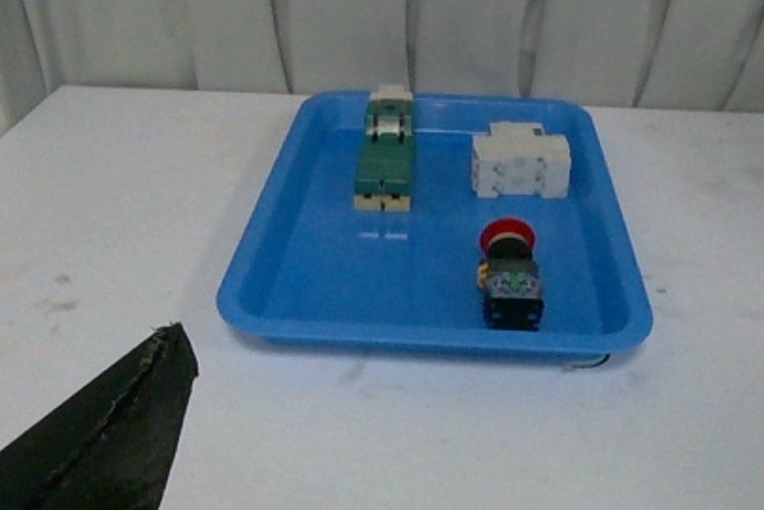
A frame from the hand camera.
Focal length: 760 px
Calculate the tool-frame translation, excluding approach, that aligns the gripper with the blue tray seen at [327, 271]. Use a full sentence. It's 7.0 cm left and 25.1 cm down in the gripper's frame.
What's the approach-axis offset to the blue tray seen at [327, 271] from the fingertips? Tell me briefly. Estimated 34.6 cm.
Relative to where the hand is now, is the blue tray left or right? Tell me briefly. Confirmed: left.
